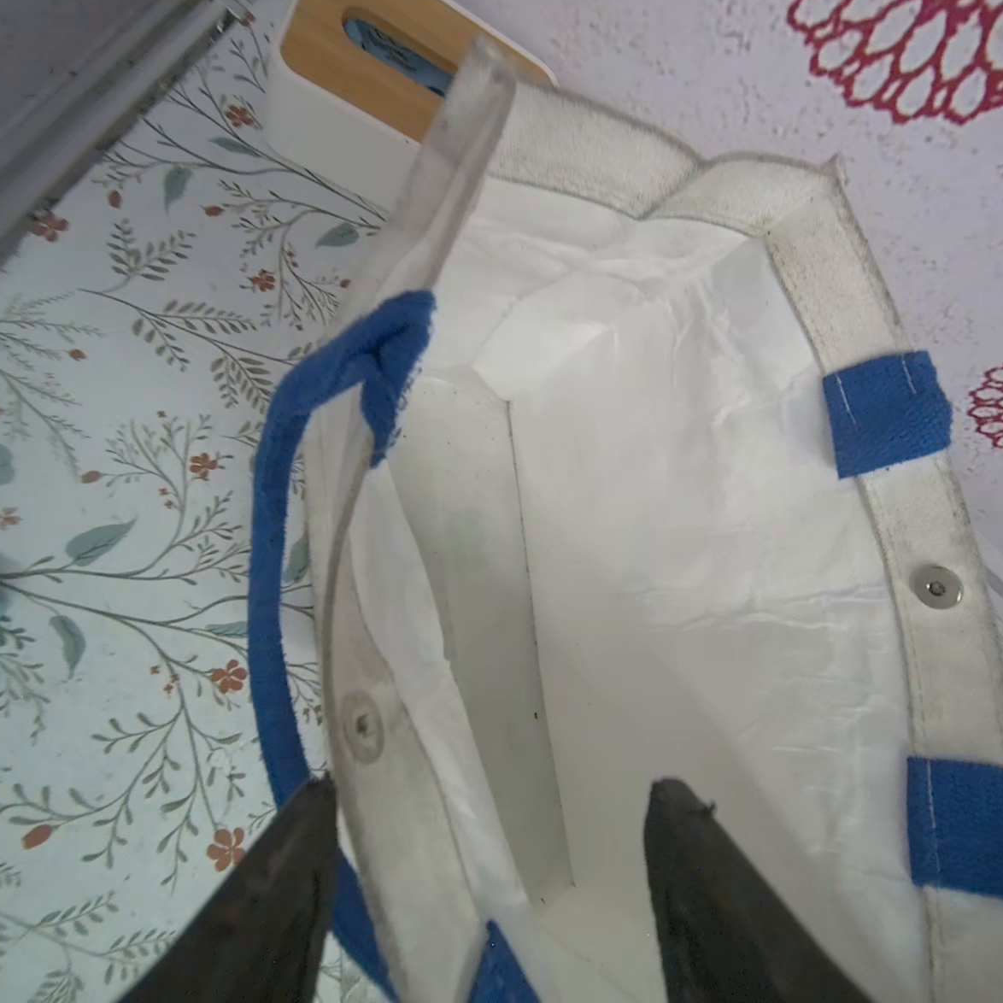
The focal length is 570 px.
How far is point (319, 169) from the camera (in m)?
0.374
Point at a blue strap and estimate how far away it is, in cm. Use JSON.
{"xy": [884, 399], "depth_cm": 20.3}
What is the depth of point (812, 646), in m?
0.226
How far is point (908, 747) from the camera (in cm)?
19.8
